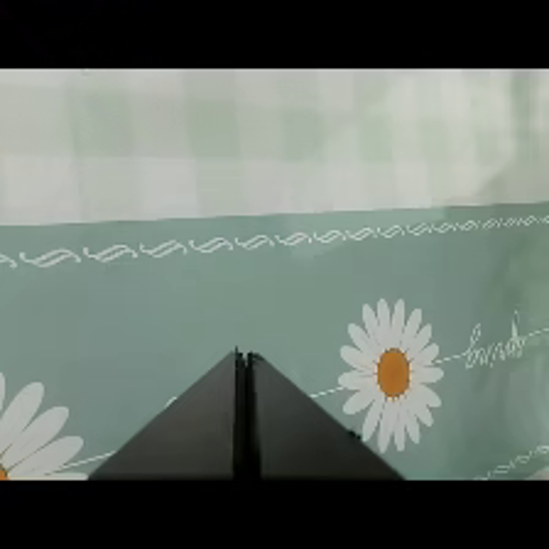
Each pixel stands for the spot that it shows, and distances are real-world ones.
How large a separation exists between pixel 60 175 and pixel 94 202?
2.4 cm

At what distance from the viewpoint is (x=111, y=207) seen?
13.61 inches

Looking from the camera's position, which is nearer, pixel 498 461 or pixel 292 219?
pixel 292 219

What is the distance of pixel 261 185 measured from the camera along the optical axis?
16.08 inches

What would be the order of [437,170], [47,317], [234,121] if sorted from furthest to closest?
[437,170] > [234,121] > [47,317]

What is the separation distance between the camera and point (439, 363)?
0.499 metres

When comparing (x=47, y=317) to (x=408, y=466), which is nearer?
(x=47, y=317)

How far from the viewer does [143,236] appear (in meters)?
0.356

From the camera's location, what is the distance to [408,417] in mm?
471

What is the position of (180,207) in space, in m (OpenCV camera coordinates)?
(-0.048, -0.049, 0.371)

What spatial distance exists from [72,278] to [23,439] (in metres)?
0.089

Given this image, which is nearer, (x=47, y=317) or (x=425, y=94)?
(x=47, y=317)

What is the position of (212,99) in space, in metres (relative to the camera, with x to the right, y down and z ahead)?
(-0.029, -0.123, 0.392)

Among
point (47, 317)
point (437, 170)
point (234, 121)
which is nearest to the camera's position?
point (47, 317)

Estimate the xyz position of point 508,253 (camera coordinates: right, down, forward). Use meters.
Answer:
(0.244, -0.029, 0.568)

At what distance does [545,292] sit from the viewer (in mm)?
598

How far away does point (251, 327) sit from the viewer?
0.394 m

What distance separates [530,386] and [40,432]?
46.0 cm

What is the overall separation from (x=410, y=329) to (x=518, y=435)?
172mm

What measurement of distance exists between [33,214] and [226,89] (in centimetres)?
15.9

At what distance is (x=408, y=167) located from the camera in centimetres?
49.7

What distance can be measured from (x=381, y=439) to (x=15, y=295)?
0.945ft

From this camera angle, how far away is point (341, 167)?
454 mm
